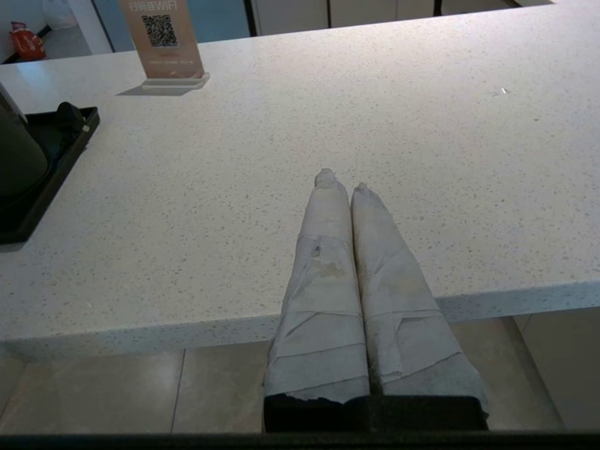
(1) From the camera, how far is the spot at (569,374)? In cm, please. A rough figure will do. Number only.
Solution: 85
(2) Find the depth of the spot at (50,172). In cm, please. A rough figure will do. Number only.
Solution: 45
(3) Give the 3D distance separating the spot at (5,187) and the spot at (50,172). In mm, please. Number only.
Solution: 51
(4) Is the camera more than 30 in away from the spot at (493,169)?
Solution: Nope.
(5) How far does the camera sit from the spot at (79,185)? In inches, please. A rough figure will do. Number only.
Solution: 18
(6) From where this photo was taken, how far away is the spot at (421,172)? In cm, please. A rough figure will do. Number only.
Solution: 40
